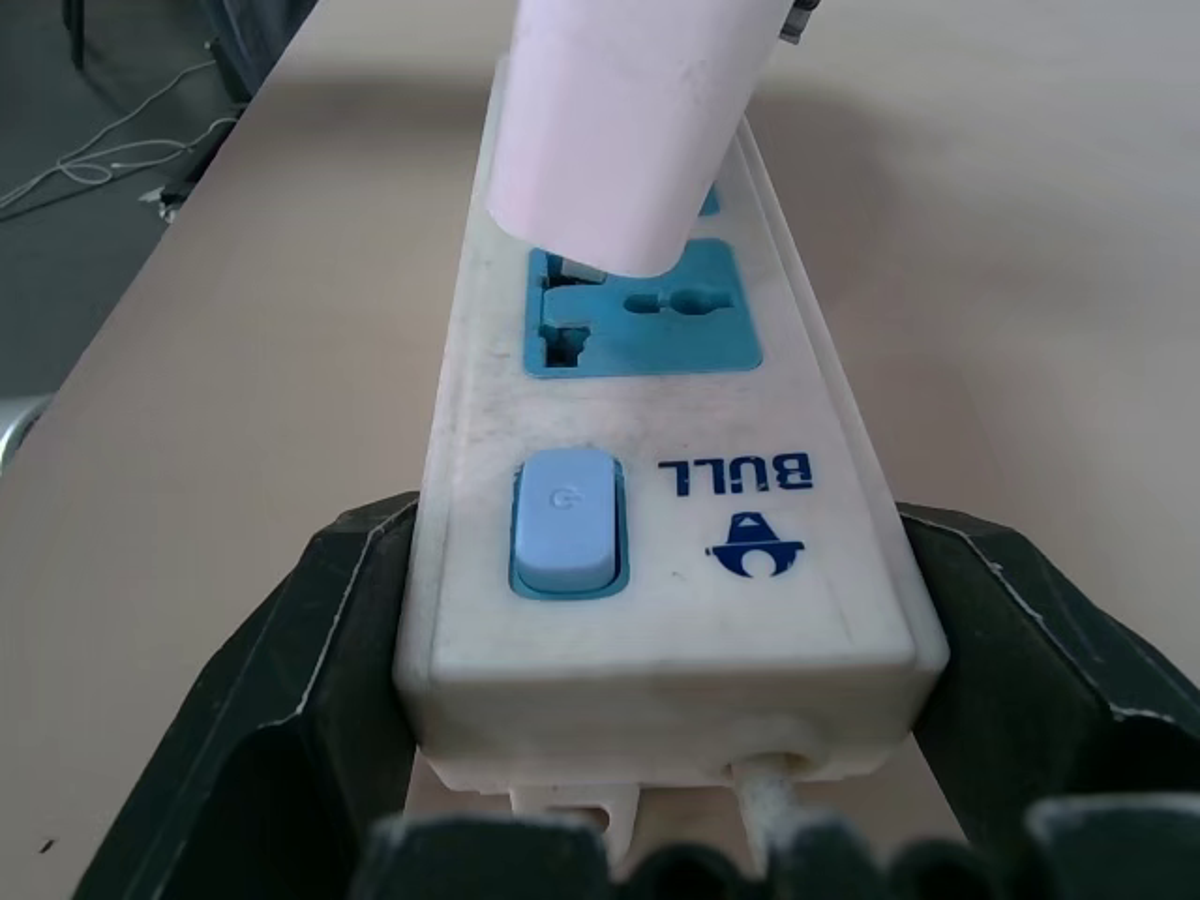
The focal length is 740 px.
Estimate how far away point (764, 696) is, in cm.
7.4
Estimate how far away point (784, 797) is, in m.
0.08
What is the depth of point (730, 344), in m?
0.10
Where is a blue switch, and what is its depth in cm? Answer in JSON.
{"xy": [565, 533], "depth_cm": 7.9}
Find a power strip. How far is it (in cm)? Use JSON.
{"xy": [760, 623], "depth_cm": 7.5}
